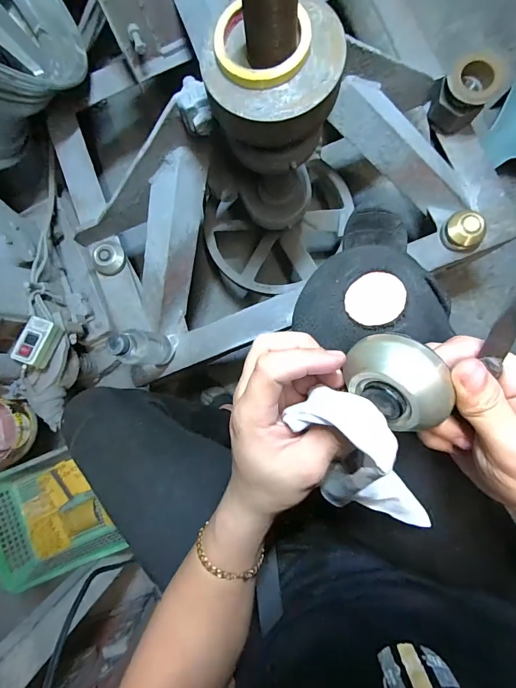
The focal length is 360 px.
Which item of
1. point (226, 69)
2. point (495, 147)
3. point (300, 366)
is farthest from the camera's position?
point (495, 147)

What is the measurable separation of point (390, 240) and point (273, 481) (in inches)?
19.81

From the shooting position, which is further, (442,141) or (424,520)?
(442,141)

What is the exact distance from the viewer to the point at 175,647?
292 millimetres

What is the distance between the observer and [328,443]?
233 millimetres

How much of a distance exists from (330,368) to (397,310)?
2.64 inches

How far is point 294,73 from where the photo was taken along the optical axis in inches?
13.97

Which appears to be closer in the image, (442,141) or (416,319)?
(416,319)

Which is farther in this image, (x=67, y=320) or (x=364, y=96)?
(x=67, y=320)

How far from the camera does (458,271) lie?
2.991 feet

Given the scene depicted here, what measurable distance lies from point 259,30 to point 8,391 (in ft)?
2.248

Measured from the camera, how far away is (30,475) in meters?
0.747

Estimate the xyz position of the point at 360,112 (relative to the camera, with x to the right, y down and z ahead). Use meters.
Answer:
(0.156, -0.353, 0.547)

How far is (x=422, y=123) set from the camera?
66.6 cm

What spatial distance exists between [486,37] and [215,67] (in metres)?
0.971

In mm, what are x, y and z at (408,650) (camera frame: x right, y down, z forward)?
(105, 215, 267)

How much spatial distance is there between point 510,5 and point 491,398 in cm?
127.1

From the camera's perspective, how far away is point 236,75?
1.148 feet

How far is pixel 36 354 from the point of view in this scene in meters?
0.627

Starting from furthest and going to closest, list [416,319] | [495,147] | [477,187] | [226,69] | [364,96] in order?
[495,147] → [477,187] → [364,96] → [226,69] → [416,319]

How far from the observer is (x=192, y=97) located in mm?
447

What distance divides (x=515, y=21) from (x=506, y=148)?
419 mm

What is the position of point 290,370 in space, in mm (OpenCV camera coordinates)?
(19, 15, 215)
